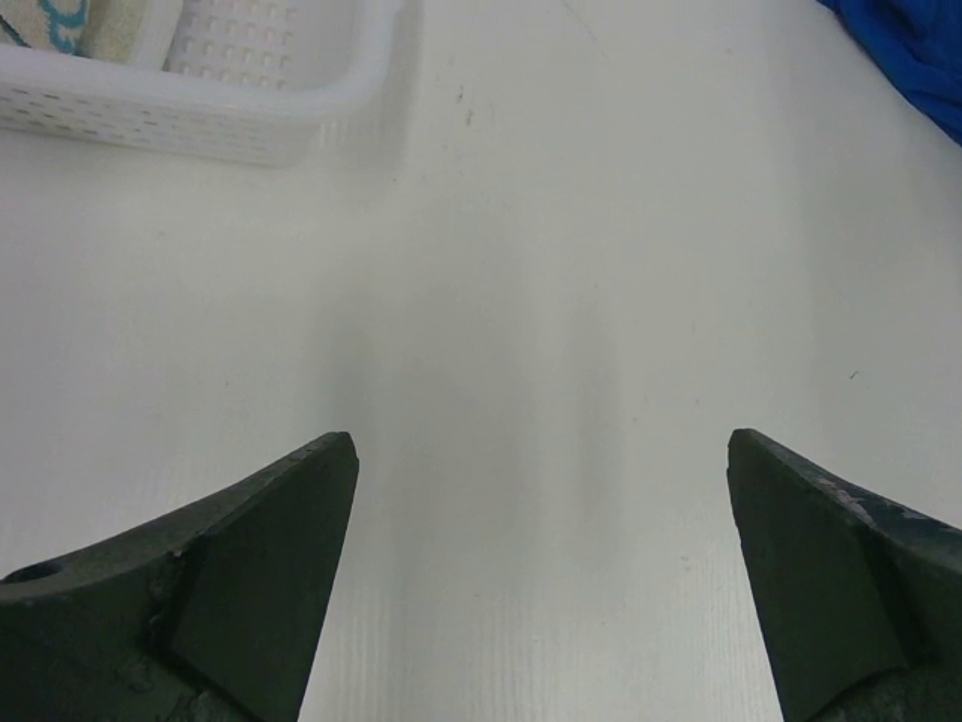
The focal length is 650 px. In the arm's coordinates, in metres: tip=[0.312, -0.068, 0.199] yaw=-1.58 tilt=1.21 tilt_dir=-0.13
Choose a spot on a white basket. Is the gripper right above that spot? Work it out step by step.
White basket: at (278, 60)
Spot straight below the gripper: (430, 513)
Gap right in the image ~ -0.096 m
Gap up in the image ~ 0.239 m
Image right, in the arm's axes = (cos(yaw), sin(yaw)) = (cos(-1.58), sin(-1.58)) = (-0.009, -1.000)
Image up, in the arm's axes = (-sin(yaw), cos(yaw)) = (1.000, -0.009)
Move = gap right * image right + gap up * image up = -0.096 * (-0.009, -1.000) + 0.239 * (1.000, -0.009) = (0.240, 0.094) m
Goal = tip + move = (0.312, -0.068) + (0.240, 0.094) = (0.552, 0.026) m
Distance to move = sqrt(0.240**2 + 0.094**2) = 0.258 m
Lined up (within 0.02 m)? 0.258 >= 0.02, so no
